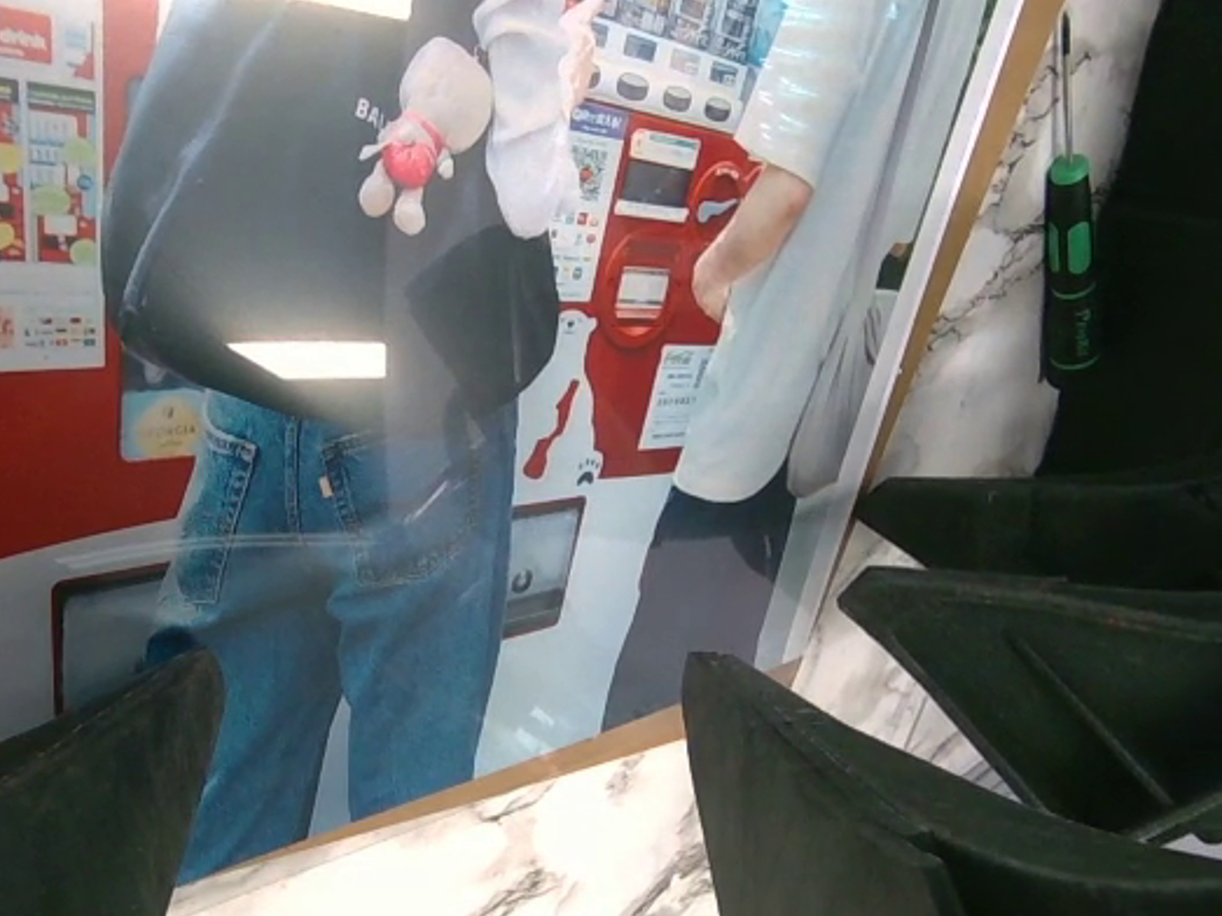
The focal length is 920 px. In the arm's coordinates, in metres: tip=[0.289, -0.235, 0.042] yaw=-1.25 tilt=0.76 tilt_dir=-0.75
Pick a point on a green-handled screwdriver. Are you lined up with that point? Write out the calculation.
Green-handled screwdriver: pixel (1068, 258)
Spot straight below the gripper: (355, 604)
Gap right in the picture ≈ 0.276 m
Gap up in the picture ≈ 0.024 m
Picture right, in the arm's axes = (cos(yaw), sin(yaw)) = (cos(-1.25), sin(-1.25)) = (0.315, -0.949)
Picture up, in the arm's axes = (-sin(yaw), cos(yaw)) = (0.949, 0.315)
Move = gap right × picture right + gap up × picture up = 0.276 × (0.315, -0.949) + 0.024 × (0.949, 0.315) = (0.110, -0.254) m
Goal = tip + move = (0.289, -0.235) + (0.110, -0.254) = (0.399, -0.489) m
Distance to move = √(0.110² + (-0.254)²) = 0.277 m
Lined up (within 0.02 m)? 0.277 ≥ 0.02, so no
